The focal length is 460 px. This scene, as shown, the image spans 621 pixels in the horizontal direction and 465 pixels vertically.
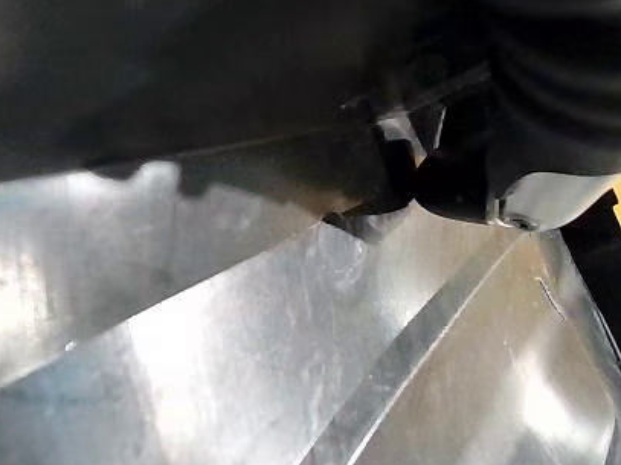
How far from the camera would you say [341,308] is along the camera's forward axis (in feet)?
0.314

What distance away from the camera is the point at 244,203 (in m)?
0.081

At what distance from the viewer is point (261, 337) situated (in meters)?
0.078

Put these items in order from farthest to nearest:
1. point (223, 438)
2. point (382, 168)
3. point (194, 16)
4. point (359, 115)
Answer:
point (382, 168) → point (359, 115) → point (223, 438) → point (194, 16)

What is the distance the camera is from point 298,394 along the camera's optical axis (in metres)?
0.081

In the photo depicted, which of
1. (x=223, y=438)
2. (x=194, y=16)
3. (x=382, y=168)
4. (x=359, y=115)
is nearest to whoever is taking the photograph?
(x=194, y=16)

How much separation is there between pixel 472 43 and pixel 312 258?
0.152 feet

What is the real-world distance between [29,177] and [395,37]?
54 millimetres

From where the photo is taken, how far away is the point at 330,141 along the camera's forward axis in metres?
0.101

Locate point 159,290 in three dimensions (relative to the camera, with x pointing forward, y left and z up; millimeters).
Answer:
(66, 22, -9)

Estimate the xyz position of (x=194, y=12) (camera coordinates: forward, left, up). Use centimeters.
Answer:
(4.6, 1.2, 2.3)

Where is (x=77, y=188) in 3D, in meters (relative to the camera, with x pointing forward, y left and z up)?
(0.061, 0.032, 0.006)

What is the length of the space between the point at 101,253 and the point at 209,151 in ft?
0.085

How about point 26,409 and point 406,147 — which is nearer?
point 26,409

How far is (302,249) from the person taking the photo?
0.090 m

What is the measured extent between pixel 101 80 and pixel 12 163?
0.058ft

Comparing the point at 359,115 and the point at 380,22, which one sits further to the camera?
the point at 359,115

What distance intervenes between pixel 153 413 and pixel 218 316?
0.017 m

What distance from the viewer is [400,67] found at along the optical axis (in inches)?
3.05

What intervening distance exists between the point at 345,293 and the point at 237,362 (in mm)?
32

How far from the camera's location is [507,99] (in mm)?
58

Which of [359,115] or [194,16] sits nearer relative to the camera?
[194,16]

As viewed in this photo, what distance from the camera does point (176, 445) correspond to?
0.063 m
